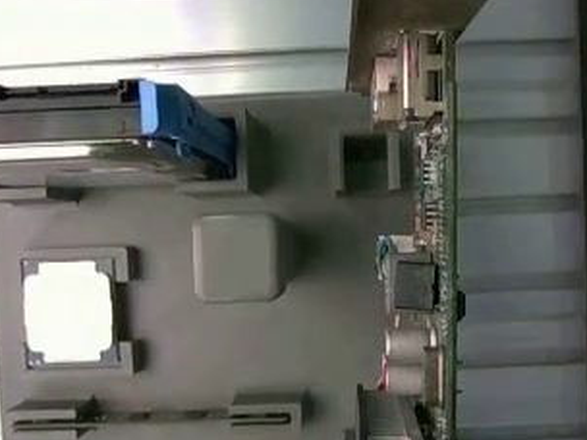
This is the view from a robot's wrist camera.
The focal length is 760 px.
Query: Distance of the spot at pixel (481, 265) from the lens in inches? Leave out the unit.
Result: 15.1
Query: Camera-to-spot at pixel (568, 39) range in inches? Leave out the unit.
Result: 14.9
Query: Estimate the distance from the camera to the spot at pixel (363, 286). In inches, please. Leave out the unit.
Result: 15.2
Query: Depth of the spot at pixel (22, 396) from the viewer in inches? Leave out the unit.
Result: 15.6
Query: How far from the camera would you say the spot at pixel (107, 195) is in inches? Leave out the unit.
Result: 15.6
Query: Quick check: how far is the spot at pixel (22, 396) from the spot at pixel (568, 39) in inches? Leave out the unit.
Result: 13.1
Query: Measure the spot at pixel (493, 22) to the spot at pixel (107, 195), straight line. In inches, please. Leave out the unit.
Result: 8.4
Query: At what distance from the camera does the spot at pixel (493, 22) appear in inches? Leave out the unit.
Result: 15.1
